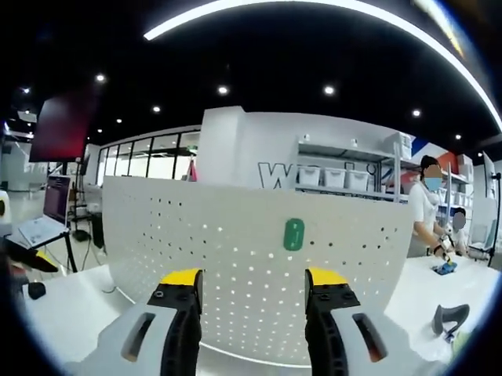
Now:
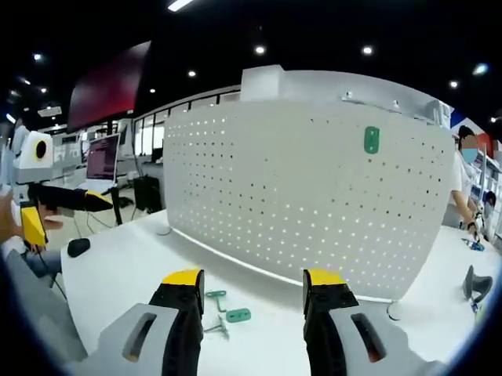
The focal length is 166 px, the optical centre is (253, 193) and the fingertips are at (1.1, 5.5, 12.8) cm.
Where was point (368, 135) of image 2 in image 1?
[289, 229]
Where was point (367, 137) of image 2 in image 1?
[288, 232]
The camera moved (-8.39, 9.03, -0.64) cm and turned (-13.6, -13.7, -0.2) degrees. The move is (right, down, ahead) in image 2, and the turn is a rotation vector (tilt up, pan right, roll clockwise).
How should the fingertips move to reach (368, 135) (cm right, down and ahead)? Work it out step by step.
Match in image 1: (289, 229)
Lens distortion: too large to triangulate
Estimated depth ≈ 20.3 cm
Right of the camera ≈ 18.0 cm
Down from the camera ≈ -9.2 cm
From the fingertips = (right, down, depth) − fingertips = (18.0, -9.2, 20.3) − (1.1, 5.5, 12.8) = (16.9, -14.7, 7.5) cm
Between the fingers? no
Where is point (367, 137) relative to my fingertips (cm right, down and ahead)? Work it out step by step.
Match in image 1: (288, 232)
Lens distortion: too large to triangulate
Estimated depth ≈ 20.5 cm
Right of the camera ≈ 17.9 cm
Down from the camera ≈ -8.9 cm
From the fingertips = (right, down, depth) − fingertips = (17.9, -8.9, 20.5) − (1.1, 5.5, 12.8) = (16.8, -14.4, 7.7) cm
Between the fingers? no
